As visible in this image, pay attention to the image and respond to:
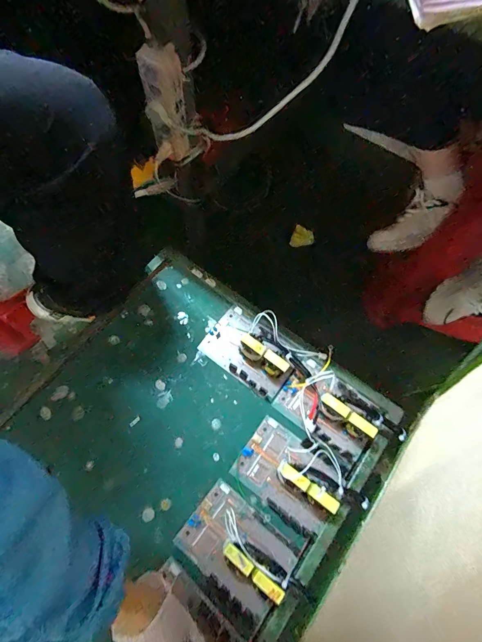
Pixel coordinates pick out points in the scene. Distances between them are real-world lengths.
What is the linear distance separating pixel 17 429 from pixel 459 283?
84.5cm

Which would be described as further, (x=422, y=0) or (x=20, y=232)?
(x=20, y=232)

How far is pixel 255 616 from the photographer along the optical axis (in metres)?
0.467

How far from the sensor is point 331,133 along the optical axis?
756 millimetres

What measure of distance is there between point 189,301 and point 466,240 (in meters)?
0.565

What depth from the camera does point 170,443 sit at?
561 mm

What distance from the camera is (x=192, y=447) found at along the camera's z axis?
55.8 cm

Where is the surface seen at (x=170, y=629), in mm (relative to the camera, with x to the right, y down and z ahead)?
(-85, 372, 395)

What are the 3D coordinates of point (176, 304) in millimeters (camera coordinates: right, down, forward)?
(-128, -32, 647)

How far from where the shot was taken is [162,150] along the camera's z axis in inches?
21.94

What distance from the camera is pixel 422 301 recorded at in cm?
70.0

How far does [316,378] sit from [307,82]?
0.410 metres

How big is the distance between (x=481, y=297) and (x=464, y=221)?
152mm

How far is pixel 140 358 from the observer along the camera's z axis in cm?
60.9

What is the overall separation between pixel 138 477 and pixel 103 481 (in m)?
0.054

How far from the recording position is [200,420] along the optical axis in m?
0.571

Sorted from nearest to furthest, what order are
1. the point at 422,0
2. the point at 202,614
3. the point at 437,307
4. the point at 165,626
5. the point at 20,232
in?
the point at 422,0
the point at 165,626
the point at 202,614
the point at 20,232
the point at 437,307

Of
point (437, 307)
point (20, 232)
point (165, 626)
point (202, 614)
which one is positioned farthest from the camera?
point (437, 307)

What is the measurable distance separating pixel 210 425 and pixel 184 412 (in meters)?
0.052

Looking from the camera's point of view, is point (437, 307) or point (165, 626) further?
point (437, 307)

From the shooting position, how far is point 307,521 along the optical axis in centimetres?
51.5

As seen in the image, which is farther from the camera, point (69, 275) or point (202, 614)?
point (69, 275)

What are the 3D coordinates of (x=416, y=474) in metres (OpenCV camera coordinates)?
(0.292, 0.255, 0.545)
